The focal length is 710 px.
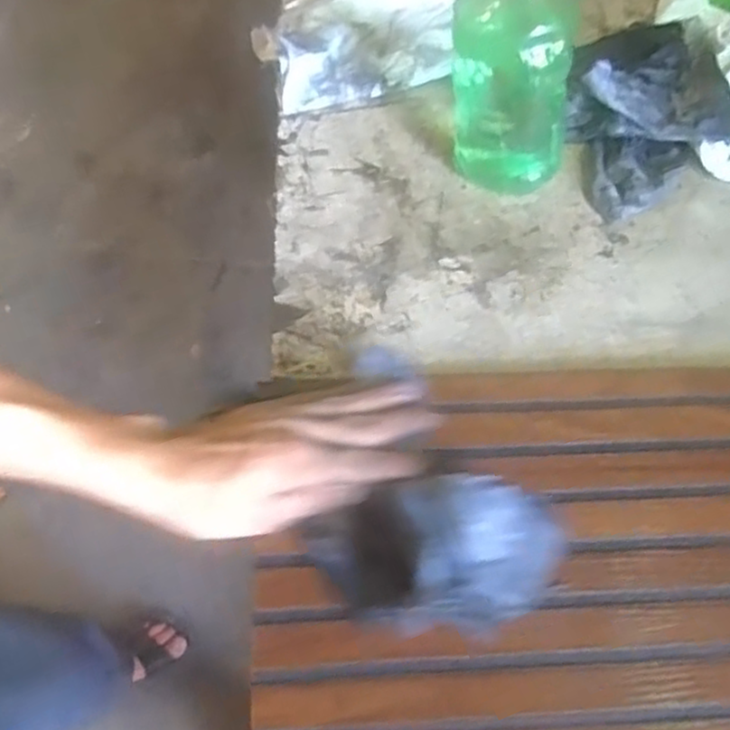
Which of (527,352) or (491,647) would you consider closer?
(491,647)

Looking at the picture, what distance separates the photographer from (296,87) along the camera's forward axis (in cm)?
61.5

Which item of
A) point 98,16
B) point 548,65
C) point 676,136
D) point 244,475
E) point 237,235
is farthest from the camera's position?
point 98,16

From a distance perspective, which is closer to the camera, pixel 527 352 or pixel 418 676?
pixel 418 676

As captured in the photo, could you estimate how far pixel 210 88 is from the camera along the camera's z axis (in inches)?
71.13

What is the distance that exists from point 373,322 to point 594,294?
0.170 m

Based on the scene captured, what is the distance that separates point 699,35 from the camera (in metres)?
0.618

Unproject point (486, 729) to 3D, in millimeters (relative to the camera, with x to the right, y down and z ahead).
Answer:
(67, 202, 391)

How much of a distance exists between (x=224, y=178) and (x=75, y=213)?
14.38 inches

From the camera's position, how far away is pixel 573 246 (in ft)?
1.841

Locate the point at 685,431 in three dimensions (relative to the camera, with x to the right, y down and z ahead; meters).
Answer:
(0.214, 0.044, 0.476)

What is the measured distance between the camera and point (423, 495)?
1.376 feet

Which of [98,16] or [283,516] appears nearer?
[283,516]

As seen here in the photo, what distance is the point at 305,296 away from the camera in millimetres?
535

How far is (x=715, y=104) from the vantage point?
22.73 inches

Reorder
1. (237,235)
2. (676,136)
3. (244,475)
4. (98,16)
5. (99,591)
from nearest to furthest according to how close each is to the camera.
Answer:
(244,475)
(676,136)
(99,591)
(237,235)
(98,16)

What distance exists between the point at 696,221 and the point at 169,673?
1035 millimetres

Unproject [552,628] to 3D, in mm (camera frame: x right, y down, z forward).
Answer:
(110, 154, 414)

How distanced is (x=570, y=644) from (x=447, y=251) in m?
0.296

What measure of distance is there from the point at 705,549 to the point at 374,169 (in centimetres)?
37.7

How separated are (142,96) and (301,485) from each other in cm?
169.2

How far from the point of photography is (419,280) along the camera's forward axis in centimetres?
54.5

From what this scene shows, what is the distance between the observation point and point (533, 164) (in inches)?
22.04
